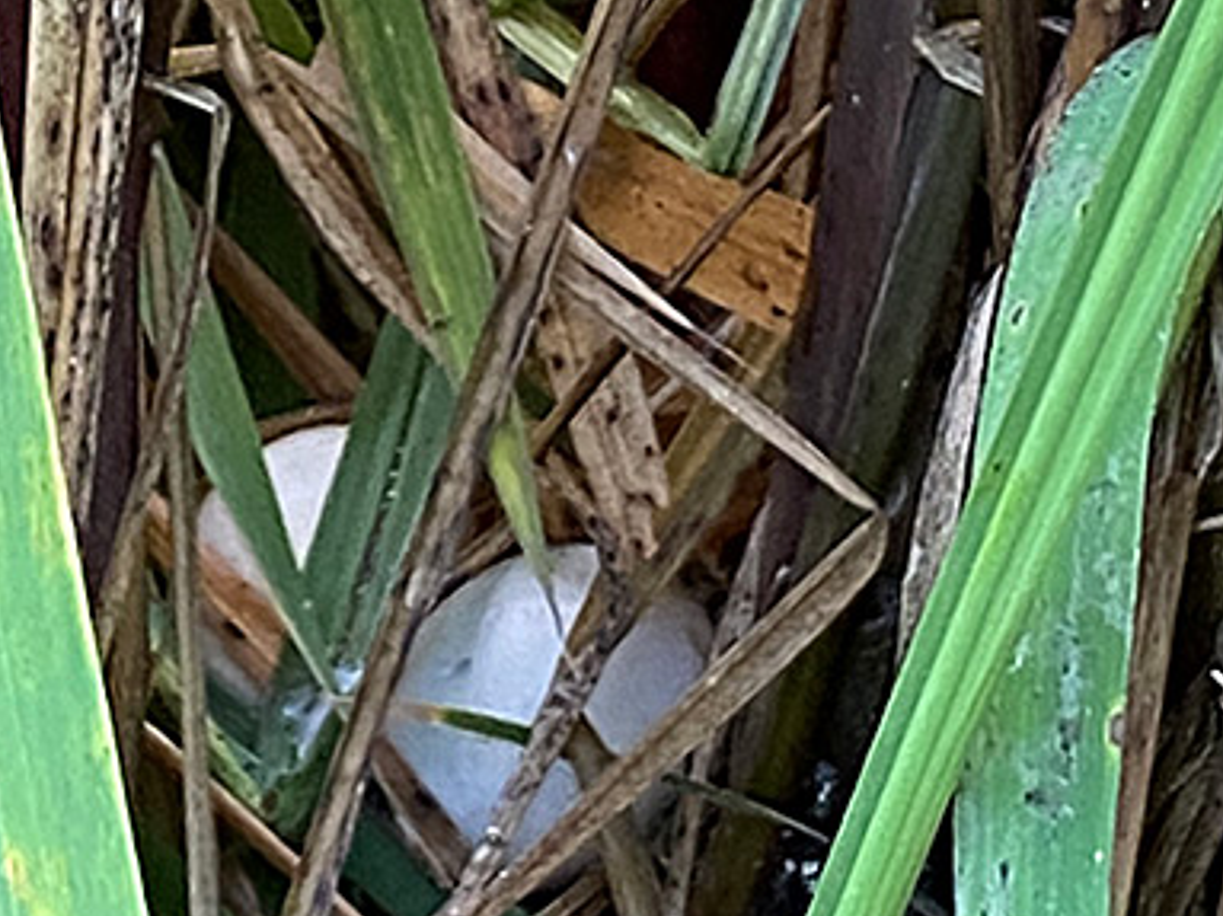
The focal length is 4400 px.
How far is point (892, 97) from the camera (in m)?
0.425
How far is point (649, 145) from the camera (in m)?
0.492
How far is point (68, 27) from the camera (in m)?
0.392
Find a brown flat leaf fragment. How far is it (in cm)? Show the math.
Pixel: (688, 215)
Edges: (531, 97), (799, 292)
Size in the image = √((799 − 531)² + (292 − 97)²) = 331 px
Actual size ≈ 3.7 cm
Distance from the camera = focal length × actual size / size in the image = 4400 × 3.7 / 331 = 49.2 cm
